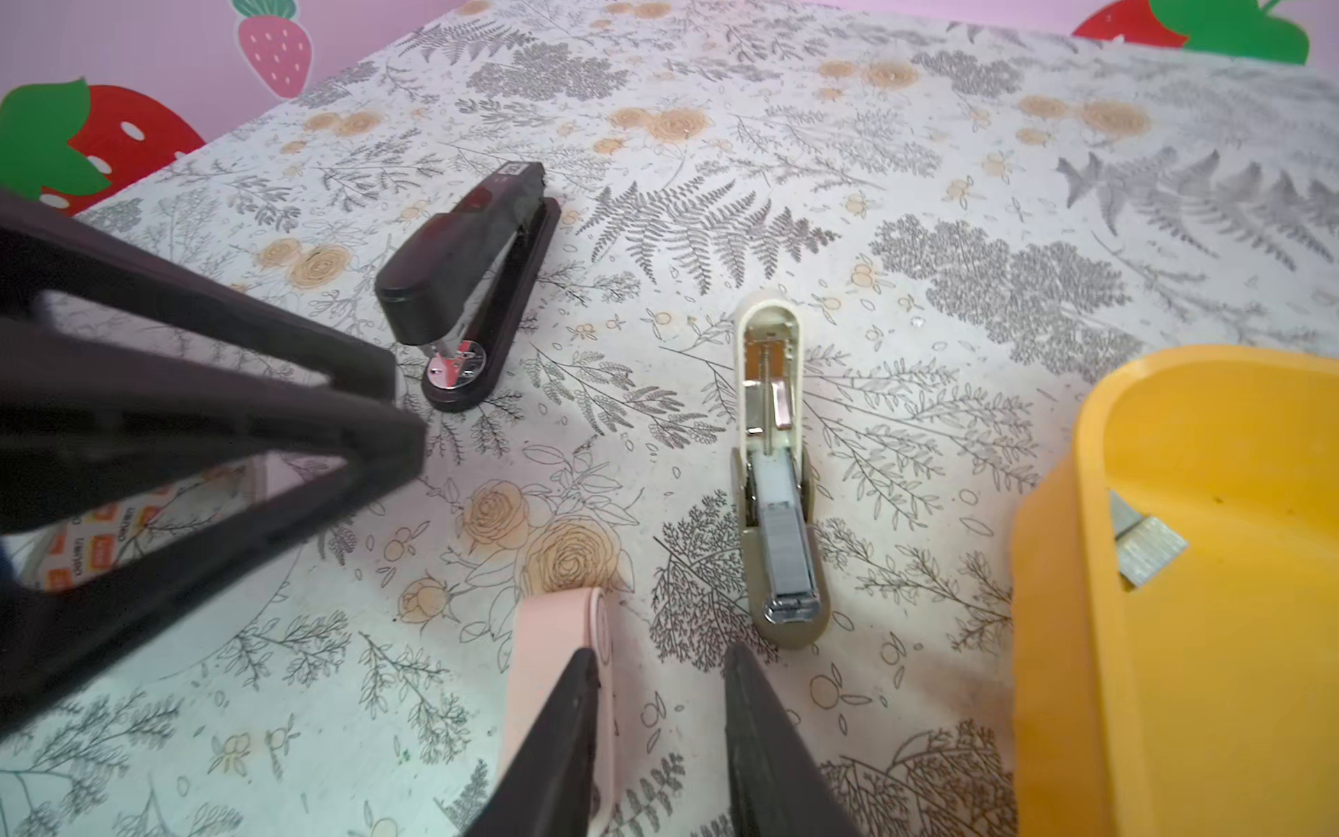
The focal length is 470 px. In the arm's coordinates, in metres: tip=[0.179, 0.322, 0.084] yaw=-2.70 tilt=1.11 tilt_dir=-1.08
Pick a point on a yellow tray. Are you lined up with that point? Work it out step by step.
Yellow tray: pixel (1178, 704)
Where the gripper would land if lowered straight down: (680, 715)
Gap right in the image ~ 0.149 m
Gap up in the image ~ -0.002 m
Image right, in the arm's axes = (cos(yaw), sin(yaw)) = (cos(-2.70), sin(-2.70)) = (-0.904, -0.427)
Image up, in the arm's axes = (-sin(yaw), cos(yaw)) = (0.427, -0.904)
Move = gap right * image right + gap up * image up = 0.149 * (-0.904, -0.427) + (-0.002) * (0.427, -0.904) = (-0.136, -0.062) m
Target = tip + move = (0.179, 0.322) + (-0.136, -0.062) = (0.043, 0.260) m
Length of the move = sqrt((-0.136)**2 + (-0.062)**2) = 0.149 m
Lined up (within 0.02 m)? 0.149 >= 0.02, so no
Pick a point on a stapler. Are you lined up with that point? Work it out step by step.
Stapler: pixel (457, 277)
Where the gripper would land if lowered straight down: (680, 715)
Gap right in the image ~ -0.088 m
Gap up in the image ~ 0.150 m
Image right, in the arm's axes = (cos(yaw), sin(yaw)) = (cos(-2.70), sin(-2.70)) = (-0.904, -0.427)
Image up, in the arm's axes = (-sin(yaw), cos(yaw)) = (0.427, -0.904)
Move = gap right * image right + gap up * image up = -0.088 * (-0.904, -0.427) + 0.150 * (0.427, -0.904) = (0.144, -0.098) m
Target = tip + move = (0.179, 0.322) + (0.144, -0.098) = (0.323, 0.224) m
Length of the move = sqrt(0.144**2 + (-0.098)**2) = 0.174 m
Lined up (within 0.02 m)? 0.174 >= 0.02, so no
